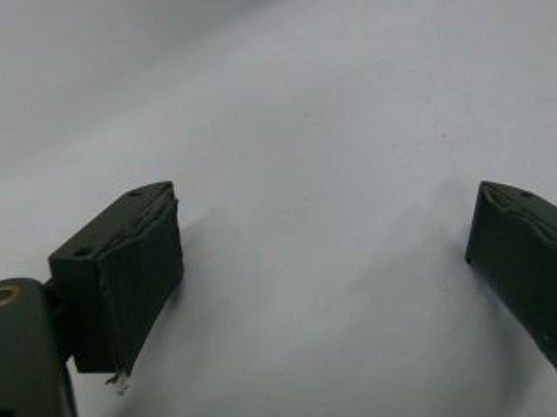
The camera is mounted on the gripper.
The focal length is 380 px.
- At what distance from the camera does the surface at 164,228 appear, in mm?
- It's 84 mm away.
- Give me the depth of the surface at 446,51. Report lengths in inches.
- That's 5.3 in.
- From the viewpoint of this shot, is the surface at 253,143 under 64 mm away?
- Nope
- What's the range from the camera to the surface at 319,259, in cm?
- It's about 10.3 cm away.
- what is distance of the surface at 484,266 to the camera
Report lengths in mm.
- Depth: 85 mm.
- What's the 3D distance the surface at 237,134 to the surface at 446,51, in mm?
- approx 83 mm
